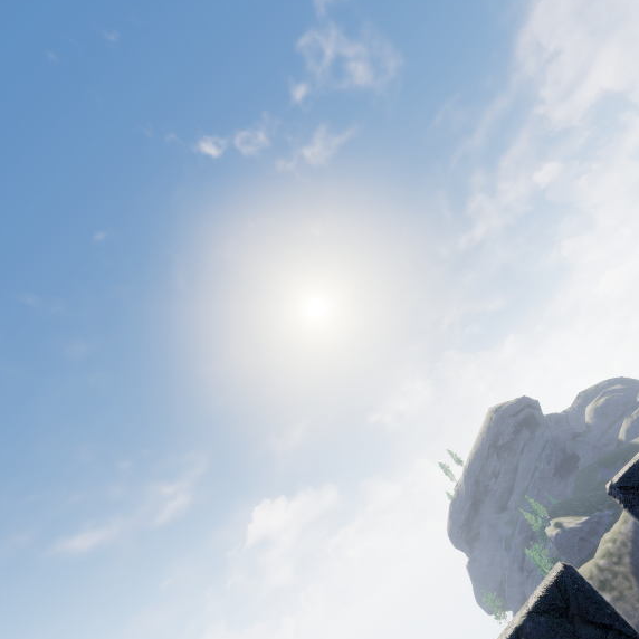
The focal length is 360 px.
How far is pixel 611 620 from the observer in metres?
1.63

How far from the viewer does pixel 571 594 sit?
1692mm

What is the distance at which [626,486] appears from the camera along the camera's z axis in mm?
2495

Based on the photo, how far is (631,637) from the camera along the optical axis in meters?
1.60

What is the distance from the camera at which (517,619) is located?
5.35ft

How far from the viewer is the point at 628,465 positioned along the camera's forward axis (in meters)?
2.54

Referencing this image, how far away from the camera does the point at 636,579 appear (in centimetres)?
7870

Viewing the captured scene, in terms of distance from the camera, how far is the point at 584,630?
1.60 meters

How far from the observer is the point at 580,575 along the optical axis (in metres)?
1.75

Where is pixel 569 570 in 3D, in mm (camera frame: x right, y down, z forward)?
(1199, 1196, 1767)
